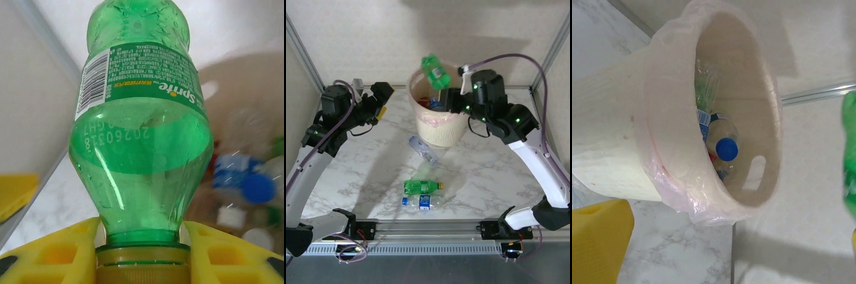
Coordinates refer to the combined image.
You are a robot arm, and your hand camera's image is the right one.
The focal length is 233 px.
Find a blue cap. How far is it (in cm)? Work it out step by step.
Pixel: (727, 149)
Edge pixels: (726, 138), (726, 161)
Apparent span = 161 - 138 = 23 px
Physical span ≈ 3.3 cm
Depth = focal length · physical span / apparent span = 233 · 3.3 / 23 = 33.4 cm
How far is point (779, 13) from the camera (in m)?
0.53
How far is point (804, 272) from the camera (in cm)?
73.1
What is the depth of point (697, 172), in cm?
21.0
